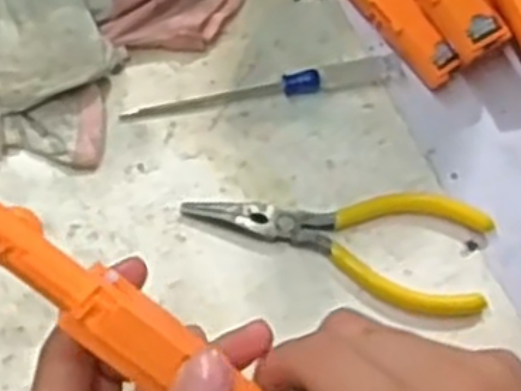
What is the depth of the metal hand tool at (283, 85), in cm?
44.6
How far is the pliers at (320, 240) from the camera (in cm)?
42.2
